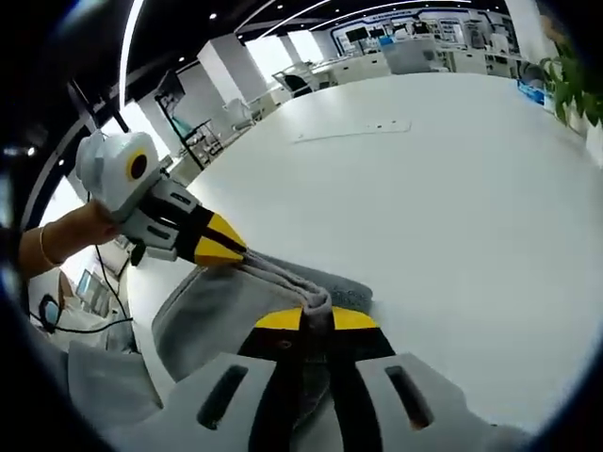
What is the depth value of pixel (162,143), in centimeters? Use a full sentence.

From the viewpoint of this photo, pixel (162,143) is 324.1cm away.

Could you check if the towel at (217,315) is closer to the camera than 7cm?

No.

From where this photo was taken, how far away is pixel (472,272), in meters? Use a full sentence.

The z-distance from the camera to pixel (472,272) is 0.120m.

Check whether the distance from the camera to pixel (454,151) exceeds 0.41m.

No.

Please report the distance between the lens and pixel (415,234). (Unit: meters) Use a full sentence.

The z-distance from the camera to pixel (415,234) is 0.169m.

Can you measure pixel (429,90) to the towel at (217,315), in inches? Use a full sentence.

Measured point to point, pixel (429,90) and the towel at (217,315) are 26.1in apart.

